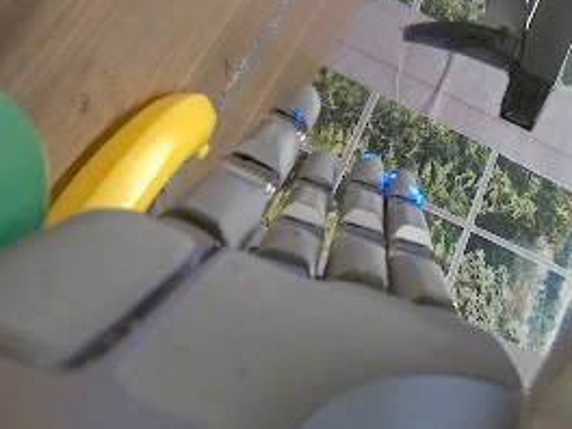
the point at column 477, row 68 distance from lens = 27.0 in.
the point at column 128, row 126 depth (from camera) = 11.6 in.
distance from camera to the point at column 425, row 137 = 26.6 in.
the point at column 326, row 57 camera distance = 27.2 in.
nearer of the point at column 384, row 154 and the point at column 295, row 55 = The point at column 295, row 55.
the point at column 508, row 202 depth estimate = 25.6 in.
